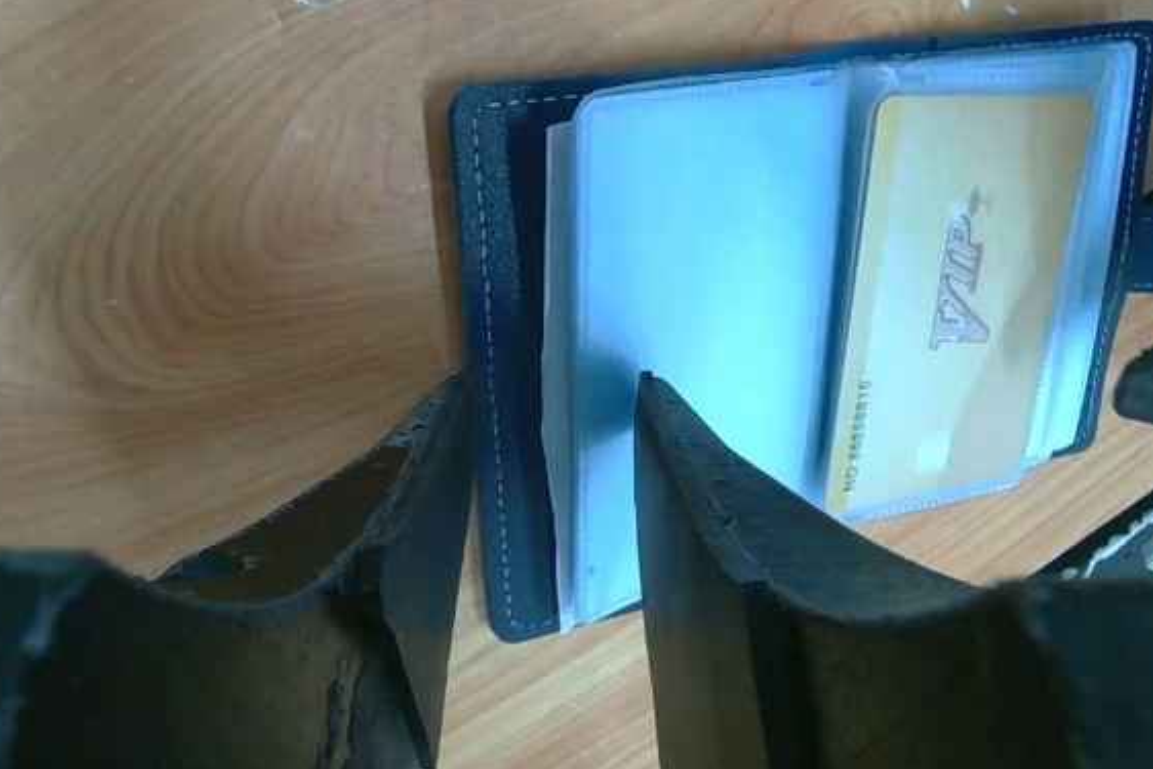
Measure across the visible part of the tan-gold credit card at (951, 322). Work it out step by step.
True span: about 8.5 cm
Opposite edges: (924, 497), (987, 96)
Apparent span = sqrt((987 - 924)^2 + (497 - 96)^2) = 406 px
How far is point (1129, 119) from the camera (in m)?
0.183
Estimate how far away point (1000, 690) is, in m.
0.035
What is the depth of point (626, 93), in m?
0.139
